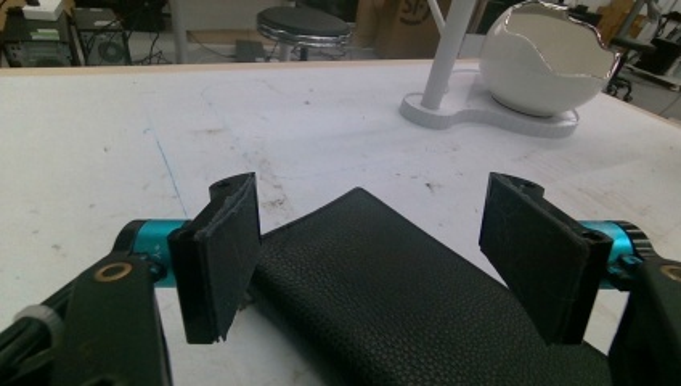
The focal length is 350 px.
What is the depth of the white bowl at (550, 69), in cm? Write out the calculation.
Real span: about 12.7 cm
Opposite edges: (492, 26), (591, 97)
Apparent span = sqrt((591 - 492)^2 + (97 - 26)^2) = 122 px
Depth = focal length * real span / apparent span = 350 * 12.7 / 122 = 36.4 cm
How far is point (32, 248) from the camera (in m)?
0.170
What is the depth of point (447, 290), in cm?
16.6
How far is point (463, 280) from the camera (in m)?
0.173
